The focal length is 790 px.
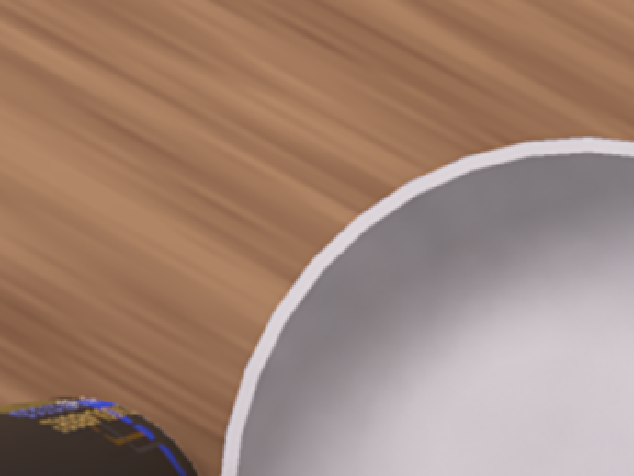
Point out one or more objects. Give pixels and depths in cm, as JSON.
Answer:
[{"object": "bowl", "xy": [622, 385], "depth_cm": 18.7}]

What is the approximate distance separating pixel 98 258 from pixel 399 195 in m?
0.087

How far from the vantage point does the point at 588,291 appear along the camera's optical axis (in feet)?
0.619

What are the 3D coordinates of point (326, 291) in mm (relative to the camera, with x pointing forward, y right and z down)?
(172, 2, 12)

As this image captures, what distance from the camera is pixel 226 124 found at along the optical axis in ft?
0.696

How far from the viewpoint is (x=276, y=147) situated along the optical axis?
21.0cm

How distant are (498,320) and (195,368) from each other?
0.256 ft

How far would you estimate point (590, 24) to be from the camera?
204 mm

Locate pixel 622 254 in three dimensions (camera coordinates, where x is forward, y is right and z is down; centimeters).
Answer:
(18.3, 7.3, 0.4)

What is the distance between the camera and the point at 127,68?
8.55 inches

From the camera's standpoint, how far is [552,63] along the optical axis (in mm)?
204

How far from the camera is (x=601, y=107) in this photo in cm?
20.1

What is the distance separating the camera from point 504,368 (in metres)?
0.191
